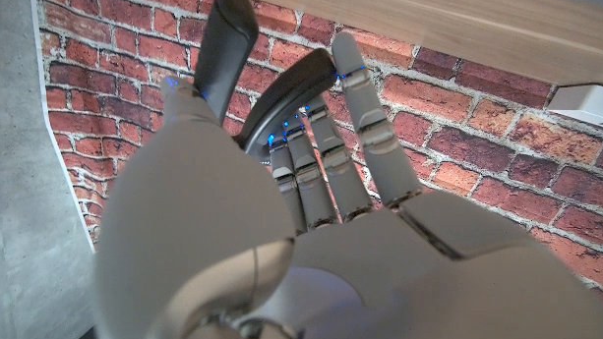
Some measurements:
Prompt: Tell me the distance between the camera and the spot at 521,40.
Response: The z-distance from the camera to the spot at 521,40 is 363 millimetres.

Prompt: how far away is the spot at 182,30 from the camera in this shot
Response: The image puts the spot at 182,30 at a depth of 619 millimetres.

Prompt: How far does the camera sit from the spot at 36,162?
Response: The distance between the camera and the spot at 36,162 comes out to 723 millimetres.

